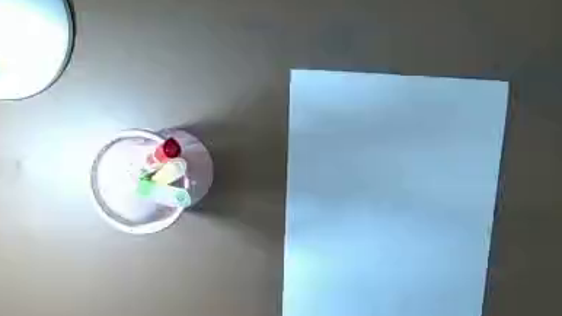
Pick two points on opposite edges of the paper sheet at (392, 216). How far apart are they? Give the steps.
Real span ≈ 20.8 cm
Opposite edges: (287, 209), (490, 223)
Span in the image = √((490 - 287)² + (223 - 209)²) = 203 px
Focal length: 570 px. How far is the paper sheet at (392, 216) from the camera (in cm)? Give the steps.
Depth = focal length × real span / span in the image = 570 × 20.8 / 203 = 58.4 cm
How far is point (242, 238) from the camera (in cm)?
58.4
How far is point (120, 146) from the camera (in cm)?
48.9
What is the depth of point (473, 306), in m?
0.60
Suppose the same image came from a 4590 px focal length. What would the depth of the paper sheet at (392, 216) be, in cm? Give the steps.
Depth = focal length × real span / span in the image = 4590 × 20.8 / 203 = 470.3 cm
